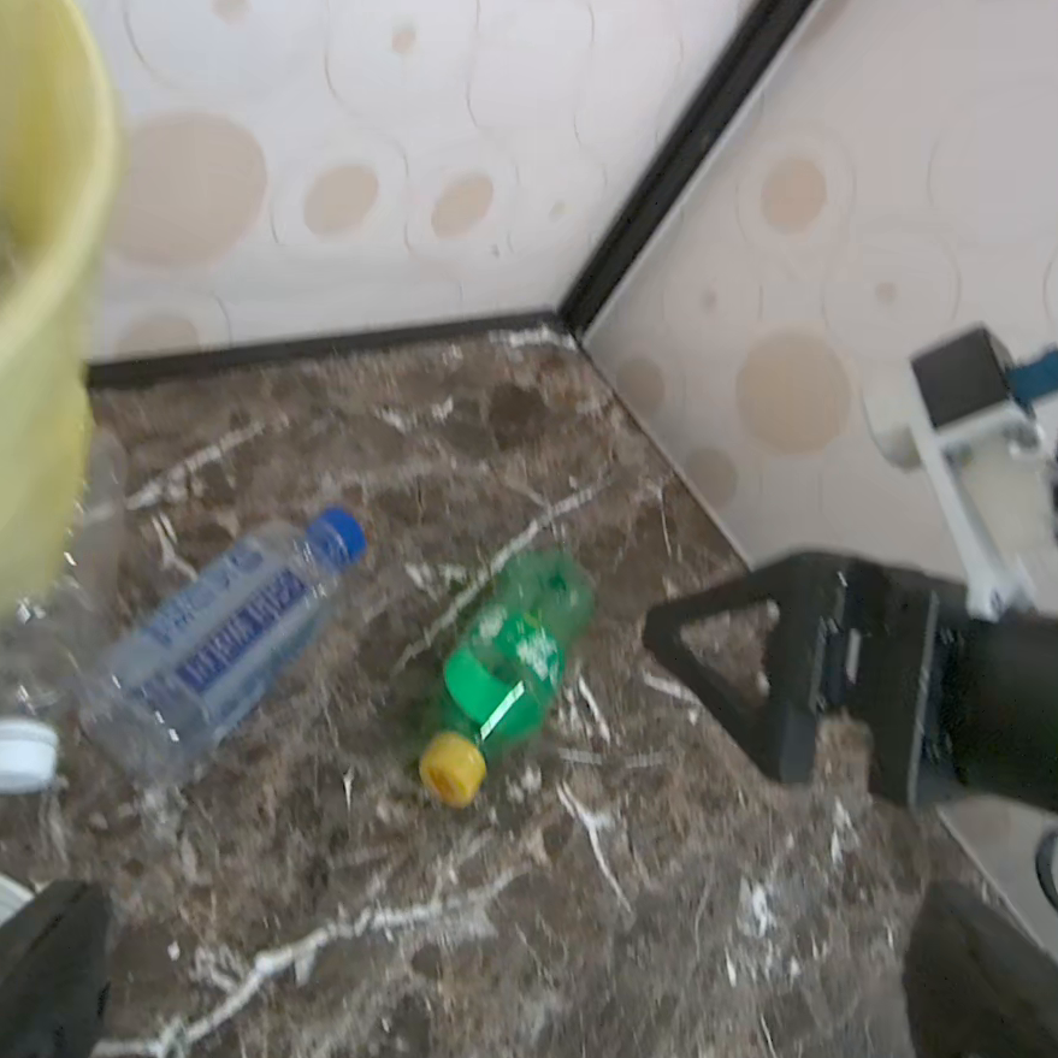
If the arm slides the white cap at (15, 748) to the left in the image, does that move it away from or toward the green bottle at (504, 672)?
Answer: away from
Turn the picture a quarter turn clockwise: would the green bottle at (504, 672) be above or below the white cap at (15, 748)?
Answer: below
